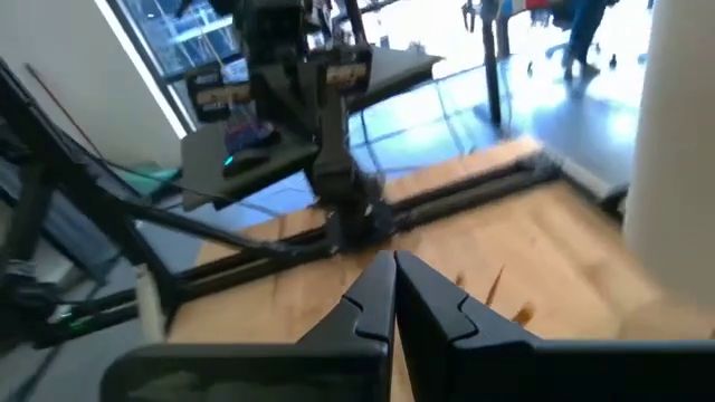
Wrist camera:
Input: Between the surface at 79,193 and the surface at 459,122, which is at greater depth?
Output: The surface at 459,122
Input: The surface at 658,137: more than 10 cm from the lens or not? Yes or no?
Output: Yes
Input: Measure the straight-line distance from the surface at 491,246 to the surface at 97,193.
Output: 60.1 cm
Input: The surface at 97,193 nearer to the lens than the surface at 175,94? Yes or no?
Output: Yes
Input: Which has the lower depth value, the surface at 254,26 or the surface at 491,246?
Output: The surface at 254,26
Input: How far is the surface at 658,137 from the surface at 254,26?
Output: 32.5 cm
